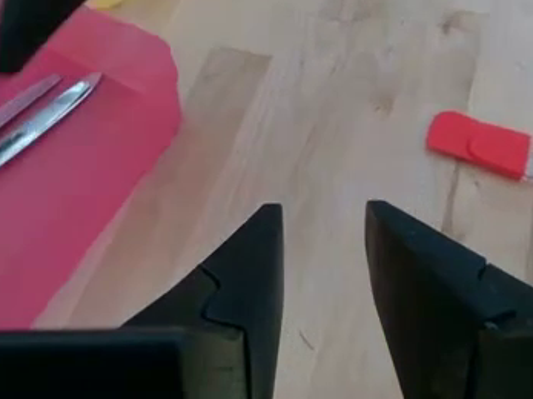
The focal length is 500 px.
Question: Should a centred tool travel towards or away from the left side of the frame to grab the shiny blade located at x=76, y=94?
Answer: Towards.

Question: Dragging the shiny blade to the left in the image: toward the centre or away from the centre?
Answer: Away from the centre.

